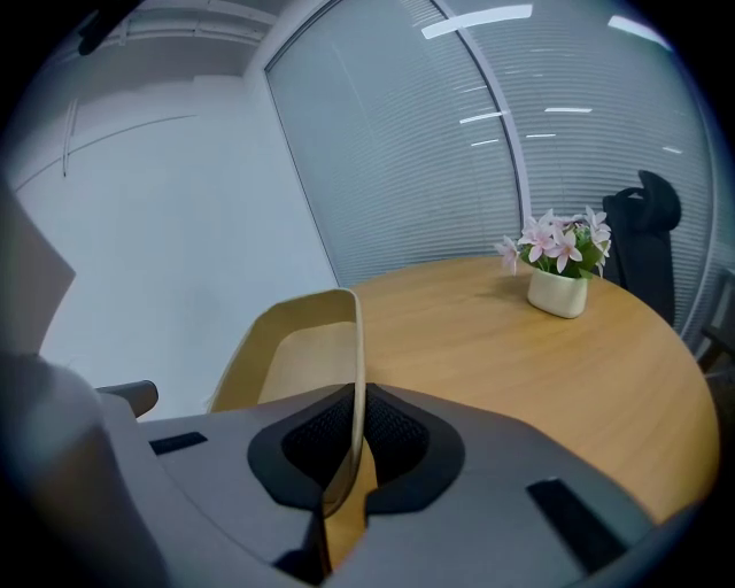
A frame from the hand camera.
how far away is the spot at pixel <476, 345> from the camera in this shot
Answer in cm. Looks like 25.1 cm.
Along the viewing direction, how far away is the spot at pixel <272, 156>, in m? Close to 0.839 m.
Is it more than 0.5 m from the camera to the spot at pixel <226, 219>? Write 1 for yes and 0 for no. 1
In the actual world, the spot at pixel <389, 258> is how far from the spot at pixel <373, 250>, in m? It comes to 0.098 m.
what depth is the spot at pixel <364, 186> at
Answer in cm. 73.9 cm or so.
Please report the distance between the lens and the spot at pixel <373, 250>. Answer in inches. Estimated at 35.3 in.
